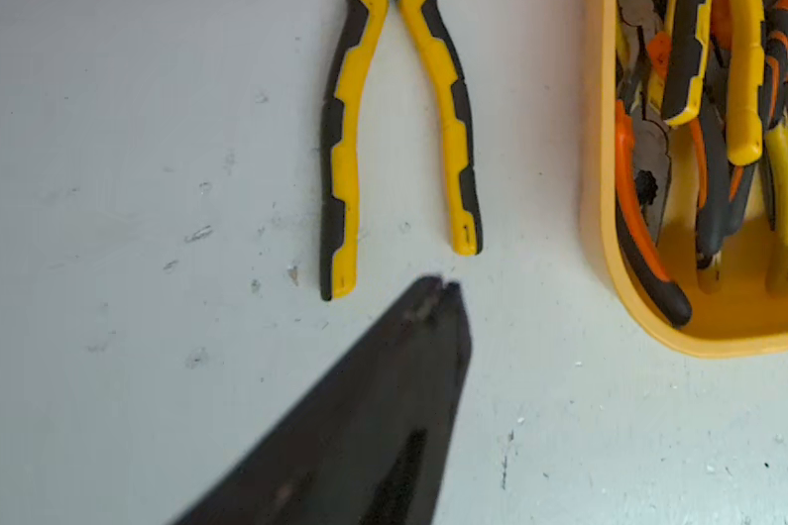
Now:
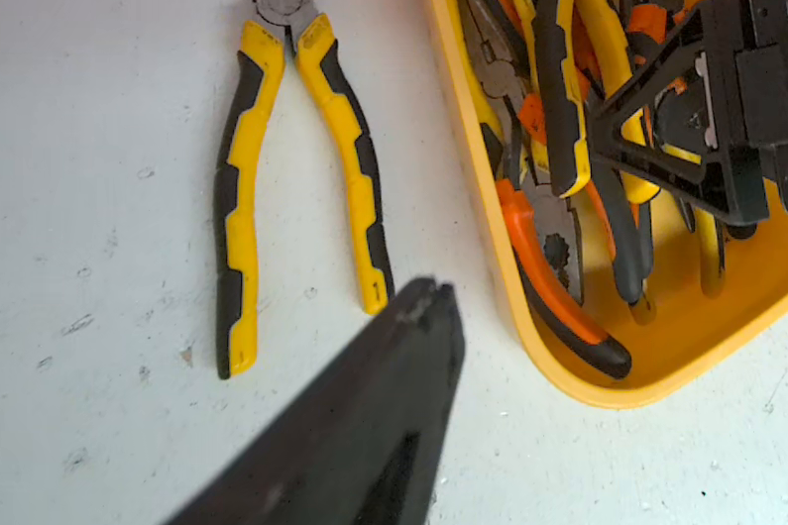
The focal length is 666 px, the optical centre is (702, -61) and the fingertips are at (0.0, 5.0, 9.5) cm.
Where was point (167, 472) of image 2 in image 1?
[273, 380]
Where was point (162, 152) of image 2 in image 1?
[275, 79]
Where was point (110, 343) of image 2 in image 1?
[227, 254]
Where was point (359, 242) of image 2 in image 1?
[451, 184]
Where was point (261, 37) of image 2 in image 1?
out of view
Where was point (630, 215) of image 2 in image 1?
[725, 175]
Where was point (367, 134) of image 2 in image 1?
[462, 80]
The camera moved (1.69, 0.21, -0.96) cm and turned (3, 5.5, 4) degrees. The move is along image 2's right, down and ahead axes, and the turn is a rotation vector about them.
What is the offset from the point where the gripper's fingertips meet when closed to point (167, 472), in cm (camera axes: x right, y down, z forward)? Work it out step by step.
Match in image 1: (273, 380)
Lens distortion: small
Corrected for the turn = (273, 380) rotated by (-3, -5.5, -4) degrees = (194, 501)
Disparity in y = 501 - 472 = 29 px
Pixels from centre = 501 - (-61) = 562 px
Depth = (focal length * move down - pixels from centre * move ahead) / disparity = (666 * 0.21 - 562 * (-0.96)) / 29 = (139.86 - (-539.52)) / 29 = 679.38 / 29 = 23.4 cm
Right of the camera ~ -18.9 cm
Down from the camera ~ 17.6 cm
Offset = (right, down, depth) - fingertips = (-18.9, 17.6, 23.4) - (0.0, 5.0, 9.5) = (-18.9, 12.6, 13.9) cm
Between the fingers? no
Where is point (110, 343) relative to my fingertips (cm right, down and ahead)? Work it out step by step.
Match in image 1: (227, 254)
Lens distortion: small
Corrected for the turn = (227, 254) rotated by (-3, -5.5, -4) degrees = (135, 364)
Disparity in x = 135 - 110 = 25 px
Pixels from centre = 135 - 702 = -567 px
Depth = (focal length * move right - pixels from centre * move ahead) / disparity = (666 * 1.69 - (-567) * (-0.96)) / 25 = (1125.54 - 544.32) / 25 = 581.22 / 25 = 23.2 cm
Right of the camera ~ -20.7 cm
Down from the camera ~ 13.2 cm
Offset = (right, down, depth) - fingertips = (-20.7, 13.2, 23.2) - (0.0, 5.0, 9.5) = (-20.7, 8.2, 13.7) cm
Between the fingers? no
